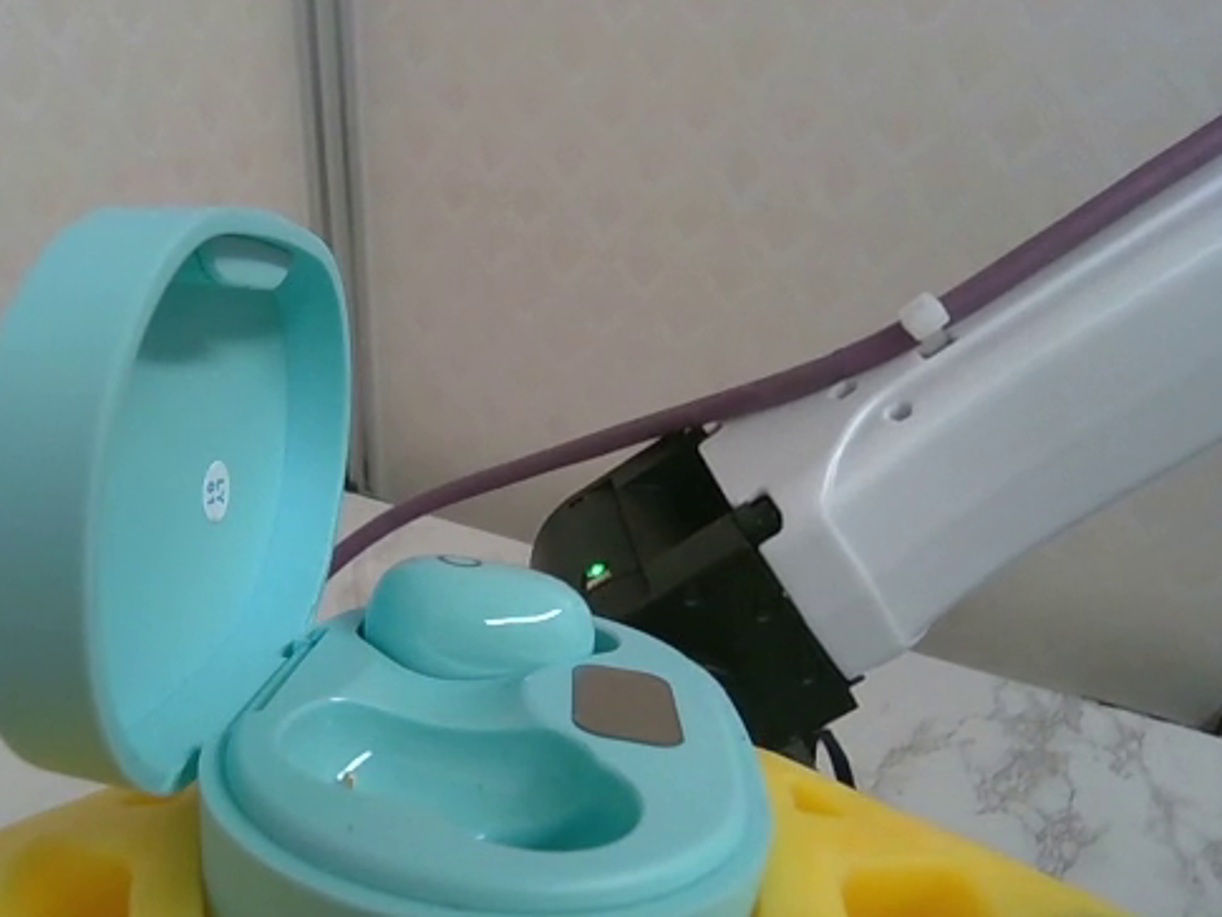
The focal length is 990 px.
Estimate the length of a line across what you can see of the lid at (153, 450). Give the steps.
Real size ≈ 4.1 cm
Edge pixels: (124, 781), (176, 207)
Size in pixels = √((176 - 124)² + (781 - 207)²) = 576 px
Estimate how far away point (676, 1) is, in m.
0.660
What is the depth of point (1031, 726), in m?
0.617
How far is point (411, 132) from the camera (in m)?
0.804
